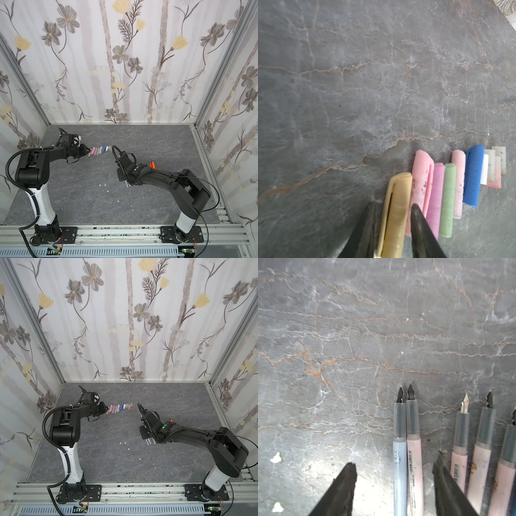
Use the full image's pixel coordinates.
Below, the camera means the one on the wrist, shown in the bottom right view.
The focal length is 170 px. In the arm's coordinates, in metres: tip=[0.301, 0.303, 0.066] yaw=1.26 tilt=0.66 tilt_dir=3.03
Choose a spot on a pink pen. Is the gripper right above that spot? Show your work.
Pink pen: at (415, 466)
Going straight down, the gripper lands at: (399, 451)
Error right in the picture ≈ 0.013 m
Error up in the picture ≈ -0.012 m
Picture right, in the arm's axes = (cos(yaw), sin(yaw)) = (cos(1.26), sin(1.26)) = (0.306, 0.952)
Picture up, in the arm's axes = (-sin(yaw), cos(yaw)) = (-0.952, 0.306)
Move = error right · picture right + error up · picture up = 0.013 · (0.306, 0.952) + (-0.012) · (-0.952, 0.306) = (0.015, 0.009) m
New position = tip + move = (0.301, 0.303) + (0.015, 0.009) = (0.316, 0.312) m
Length of the move = √(0.015² + 0.009²) = 0.017 m
Lined up (within 0.02 m)? 0.017 < 0.02, so yes
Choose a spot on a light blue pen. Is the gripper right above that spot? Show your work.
Light blue pen: at (399, 478)
Going straight down, the gripper lands at: (399, 451)
Error right in the picture ≈ 0.000 m
Error up in the picture ≈ -0.020 m
Picture right, in the arm's axes = (cos(yaw), sin(yaw)) = (cos(1.26), sin(1.26)) = (0.306, 0.952)
Picture up, in the arm's axes = (-sin(yaw), cos(yaw)) = (-0.952, 0.306)
Move = error right · picture right + error up · picture up = 0.000 · (0.306, 0.952) + (-0.020) · (-0.952, 0.306) = (0.019, -0.006) m
New position = tip + move = (0.301, 0.303) + (0.019, -0.006) = (0.320, 0.297) m
Length of the move = √(0.019² + (-0.006)²) = 0.01992 m
Lined up (within 0.02 m)? 0.01992 < 0.02, so yes
